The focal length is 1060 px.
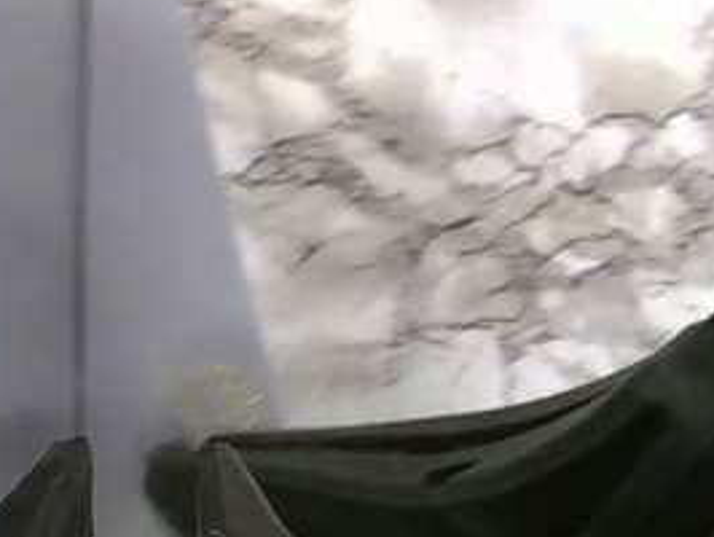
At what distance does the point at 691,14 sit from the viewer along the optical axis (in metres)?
0.35

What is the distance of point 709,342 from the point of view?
0.524 feet

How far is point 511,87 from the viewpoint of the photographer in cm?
29.5

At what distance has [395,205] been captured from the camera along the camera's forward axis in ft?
0.88

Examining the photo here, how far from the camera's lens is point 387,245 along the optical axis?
10.52 inches

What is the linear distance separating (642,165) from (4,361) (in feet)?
0.71

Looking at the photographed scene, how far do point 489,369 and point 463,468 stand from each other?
0.12m

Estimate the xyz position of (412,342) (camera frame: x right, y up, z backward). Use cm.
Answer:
(1.3, -1.9, -27.6)

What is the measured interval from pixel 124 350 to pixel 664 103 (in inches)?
7.98

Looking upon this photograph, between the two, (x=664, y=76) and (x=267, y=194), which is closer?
(x=267, y=194)

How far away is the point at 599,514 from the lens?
14.5 cm

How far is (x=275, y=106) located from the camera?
0.24 m

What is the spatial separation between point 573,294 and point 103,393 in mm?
158

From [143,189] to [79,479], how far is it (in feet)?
0.33

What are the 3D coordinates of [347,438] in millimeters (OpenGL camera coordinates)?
(-2, -33, -204)

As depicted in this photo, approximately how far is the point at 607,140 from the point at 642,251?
0.129ft

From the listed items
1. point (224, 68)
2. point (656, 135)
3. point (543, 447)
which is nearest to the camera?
point (543, 447)

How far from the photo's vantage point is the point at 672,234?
13.96 inches

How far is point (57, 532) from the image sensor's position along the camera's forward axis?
106 mm

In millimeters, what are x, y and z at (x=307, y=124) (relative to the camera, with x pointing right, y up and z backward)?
(-12, 33, -246)

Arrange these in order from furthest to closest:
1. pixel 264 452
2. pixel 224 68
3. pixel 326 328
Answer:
pixel 326 328 > pixel 224 68 > pixel 264 452

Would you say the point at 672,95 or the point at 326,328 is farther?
the point at 672,95
